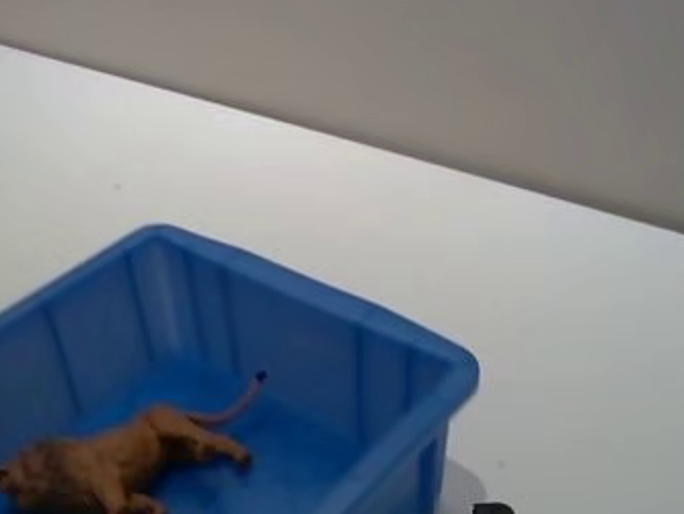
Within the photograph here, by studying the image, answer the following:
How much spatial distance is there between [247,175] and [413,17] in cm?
15.0

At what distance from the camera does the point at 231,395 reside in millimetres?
376

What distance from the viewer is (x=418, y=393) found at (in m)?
0.31

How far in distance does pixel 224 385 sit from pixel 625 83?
0.28 meters

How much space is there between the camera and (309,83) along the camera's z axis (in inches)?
24.19

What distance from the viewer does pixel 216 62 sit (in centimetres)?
66.2

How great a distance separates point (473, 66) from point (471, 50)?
1.0cm

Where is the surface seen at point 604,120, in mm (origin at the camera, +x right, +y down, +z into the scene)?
(152, -78, 492)

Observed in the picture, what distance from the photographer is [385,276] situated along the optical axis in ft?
1.52

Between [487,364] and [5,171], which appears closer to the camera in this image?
[487,364]

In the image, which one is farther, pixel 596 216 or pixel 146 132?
pixel 146 132

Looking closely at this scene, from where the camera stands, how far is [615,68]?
0.47m

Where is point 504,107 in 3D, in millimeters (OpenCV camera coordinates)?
(101, -93, 528)

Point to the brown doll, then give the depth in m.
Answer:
(120, 459), 0.313 m

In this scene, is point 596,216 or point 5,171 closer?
point 596,216

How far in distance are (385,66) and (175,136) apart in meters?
0.17

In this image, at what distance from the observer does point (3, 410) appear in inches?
12.88

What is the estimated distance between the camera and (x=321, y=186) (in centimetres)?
55.0
